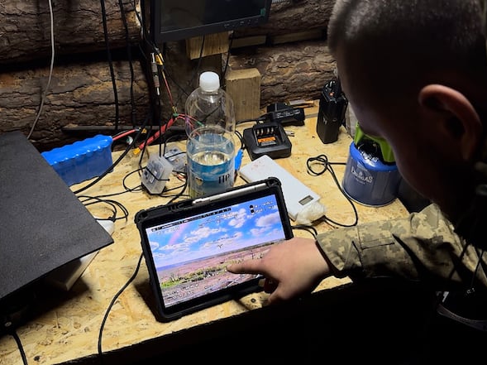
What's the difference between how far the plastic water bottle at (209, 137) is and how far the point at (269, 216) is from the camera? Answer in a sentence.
The plastic water bottle at (209, 137) is more remote from the camera than the point at (269, 216) by 9.2 inches.
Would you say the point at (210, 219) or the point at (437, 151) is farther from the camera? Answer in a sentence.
In terms of distance to the camera, between the point at (210, 219) and the point at (437, 151) the larger belongs to the point at (210, 219).
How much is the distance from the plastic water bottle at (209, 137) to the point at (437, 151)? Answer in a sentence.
A string stretched from the plastic water bottle at (209, 137) to the point at (437, 151) would measure 26.9 inches.
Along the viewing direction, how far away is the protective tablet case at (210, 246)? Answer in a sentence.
The protective tablet case at (210, 246) lies at roughly 46.3 inches from the camera.
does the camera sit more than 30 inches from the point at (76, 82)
Yep
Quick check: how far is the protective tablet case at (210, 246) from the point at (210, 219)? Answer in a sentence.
The straight-line distance between the protective tablet case at (210, 246) and the point at (210, 219) is 1.8 inches.
